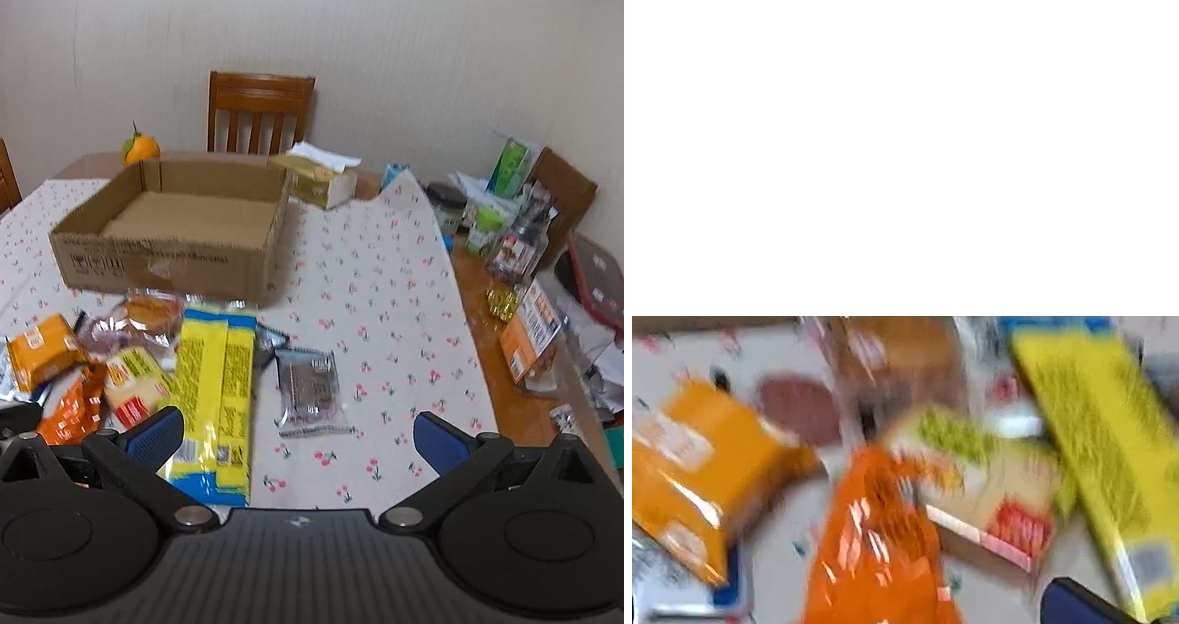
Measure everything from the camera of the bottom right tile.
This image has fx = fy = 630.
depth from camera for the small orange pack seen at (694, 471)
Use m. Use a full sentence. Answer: The small orange pack seen at (694, 471) appears at a camera distance of 0.219 m.
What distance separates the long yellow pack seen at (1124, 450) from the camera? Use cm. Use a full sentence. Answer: Relative to the camera, the long yellow pack seen at (1124, 450) sits at a depth of 24.4 cm.
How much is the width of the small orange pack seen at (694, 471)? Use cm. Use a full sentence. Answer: The real width of the small orange pack seen at (694, 471) is roughly 5.6 cm.
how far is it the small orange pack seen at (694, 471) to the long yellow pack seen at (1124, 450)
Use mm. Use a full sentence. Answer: Measured in 3D, the distance from the small orange pack seen at (694, 471) to the long yellow pack seen at (1124, 450) is 173 mm.
